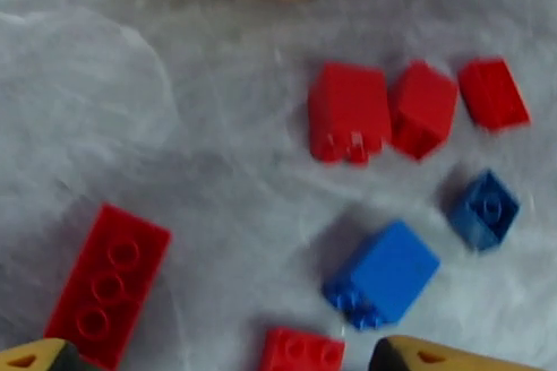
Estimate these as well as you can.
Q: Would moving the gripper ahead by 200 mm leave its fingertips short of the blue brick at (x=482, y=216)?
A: no
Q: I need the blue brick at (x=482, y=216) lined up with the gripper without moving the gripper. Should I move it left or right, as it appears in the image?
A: left
